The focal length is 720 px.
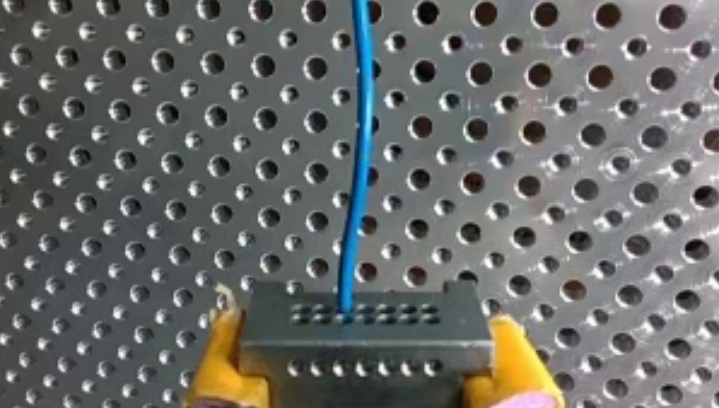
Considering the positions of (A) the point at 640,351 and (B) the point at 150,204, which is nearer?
(A) the point at 640,351

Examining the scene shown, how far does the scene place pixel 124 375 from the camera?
1.084 ft

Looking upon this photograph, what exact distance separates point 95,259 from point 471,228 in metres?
0.162

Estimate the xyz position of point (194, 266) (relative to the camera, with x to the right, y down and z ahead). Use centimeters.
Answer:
(-7.0, 2.7, 30.6)

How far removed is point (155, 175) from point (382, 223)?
0.095 m

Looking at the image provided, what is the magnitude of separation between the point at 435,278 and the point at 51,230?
0.545 feet

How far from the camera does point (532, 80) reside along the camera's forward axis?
260mm

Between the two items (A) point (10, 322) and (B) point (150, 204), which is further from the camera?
(A) point (10, 322)

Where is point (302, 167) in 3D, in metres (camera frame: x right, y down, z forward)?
(-0.022, -0.014, 0.283)

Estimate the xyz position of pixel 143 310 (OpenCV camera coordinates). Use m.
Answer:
(-0.095, 0.047, 0.317)

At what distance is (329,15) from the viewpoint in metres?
0.263

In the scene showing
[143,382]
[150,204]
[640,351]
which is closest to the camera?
[640,351]

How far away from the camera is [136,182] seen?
0.299 metres

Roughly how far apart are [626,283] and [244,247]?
0.491 feet

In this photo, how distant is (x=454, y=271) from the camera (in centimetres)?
28.4

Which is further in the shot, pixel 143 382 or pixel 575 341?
pixel 143 382

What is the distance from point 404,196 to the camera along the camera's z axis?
0.278 m

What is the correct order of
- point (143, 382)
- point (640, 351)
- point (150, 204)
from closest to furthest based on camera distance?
point (640, 351) < point (150, 204) < point (143, 382)

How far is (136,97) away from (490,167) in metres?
0.140

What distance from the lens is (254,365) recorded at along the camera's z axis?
4.70 inches

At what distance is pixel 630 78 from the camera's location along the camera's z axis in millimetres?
250

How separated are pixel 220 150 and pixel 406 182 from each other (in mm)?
75

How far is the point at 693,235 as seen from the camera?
0.858 ft
